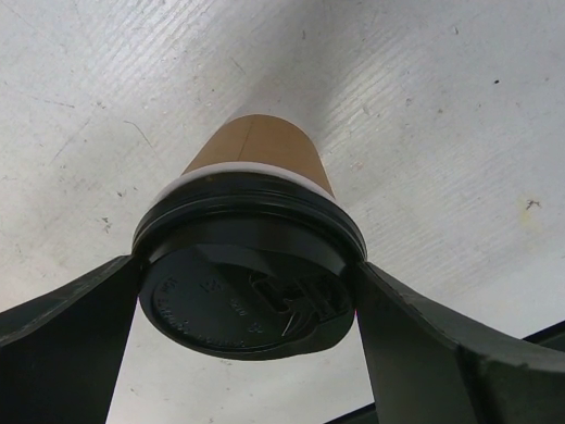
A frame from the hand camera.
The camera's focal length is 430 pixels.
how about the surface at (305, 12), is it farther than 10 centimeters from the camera yes
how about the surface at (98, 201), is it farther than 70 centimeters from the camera no
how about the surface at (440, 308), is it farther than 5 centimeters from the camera yes
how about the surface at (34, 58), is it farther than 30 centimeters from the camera no
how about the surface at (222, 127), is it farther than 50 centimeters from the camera no
